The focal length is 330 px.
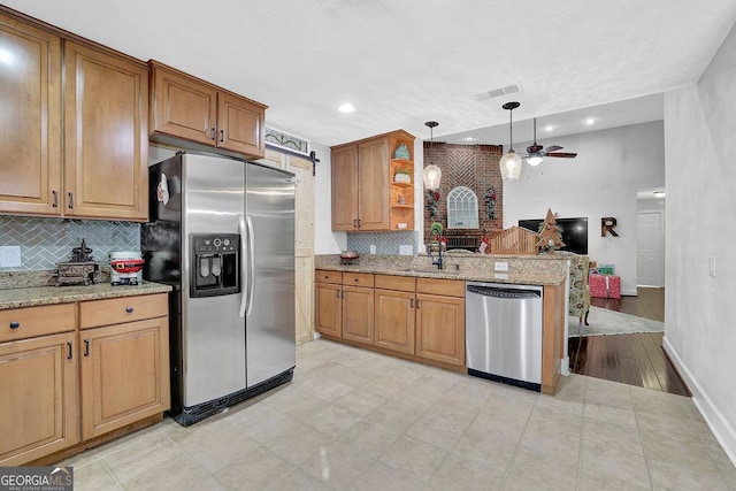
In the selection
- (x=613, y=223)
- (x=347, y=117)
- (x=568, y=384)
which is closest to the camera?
(x=568, y=384)

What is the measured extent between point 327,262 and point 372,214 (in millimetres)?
908

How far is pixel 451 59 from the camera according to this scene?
233 centimetres

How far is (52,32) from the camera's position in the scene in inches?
78.2

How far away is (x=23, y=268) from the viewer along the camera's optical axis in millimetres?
2166

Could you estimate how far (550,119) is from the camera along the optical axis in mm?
6398

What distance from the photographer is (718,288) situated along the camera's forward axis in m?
2.19

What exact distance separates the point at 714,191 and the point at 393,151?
2.80m

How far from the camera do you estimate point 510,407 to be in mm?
2498

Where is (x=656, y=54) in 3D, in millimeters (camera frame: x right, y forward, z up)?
(1940, 2246, 1286)

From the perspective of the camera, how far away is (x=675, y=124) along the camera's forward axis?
3244mm

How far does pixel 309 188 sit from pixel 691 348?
13.2 feet

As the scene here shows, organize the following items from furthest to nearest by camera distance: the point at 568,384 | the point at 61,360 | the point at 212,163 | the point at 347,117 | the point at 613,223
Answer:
the point at 613,223, the point at 347,117, the point at 568,384, the point at 212,163, the point at 61,360

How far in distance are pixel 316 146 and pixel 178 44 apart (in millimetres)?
2246

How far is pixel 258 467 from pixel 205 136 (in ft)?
7.75

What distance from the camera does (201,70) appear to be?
248 cm

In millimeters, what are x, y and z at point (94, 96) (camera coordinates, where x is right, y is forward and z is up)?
(-1766, 2156, 966)

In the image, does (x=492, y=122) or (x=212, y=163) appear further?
(x=492, y=122)

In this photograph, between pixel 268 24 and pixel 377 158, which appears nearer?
pixel 268 24

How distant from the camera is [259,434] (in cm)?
216

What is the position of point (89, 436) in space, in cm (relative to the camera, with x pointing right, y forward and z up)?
(-161, 192, -110)

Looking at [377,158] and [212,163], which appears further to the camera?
[377,158]

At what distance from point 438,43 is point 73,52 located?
2.29 m
